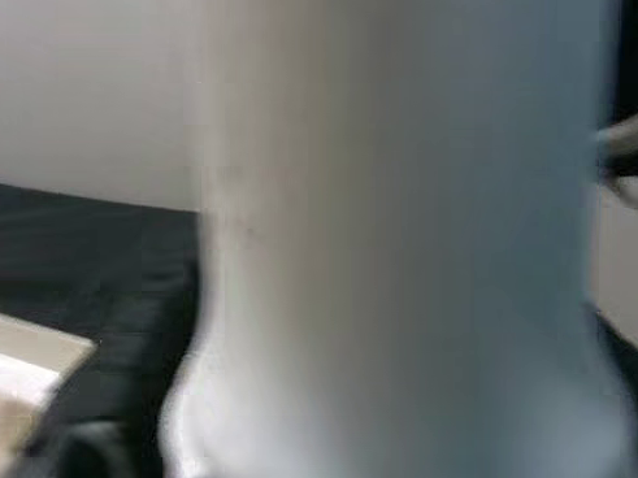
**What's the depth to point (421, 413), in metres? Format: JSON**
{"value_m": 0.061}

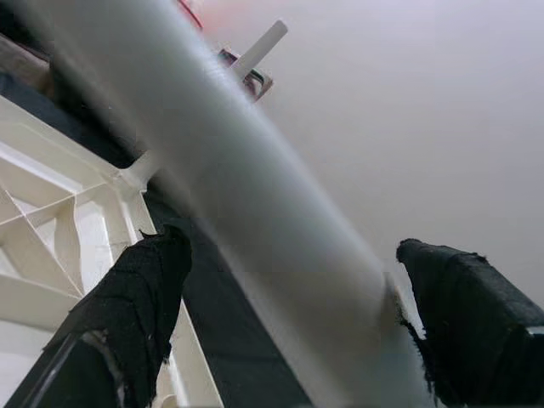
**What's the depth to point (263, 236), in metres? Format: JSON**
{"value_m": 0.082}

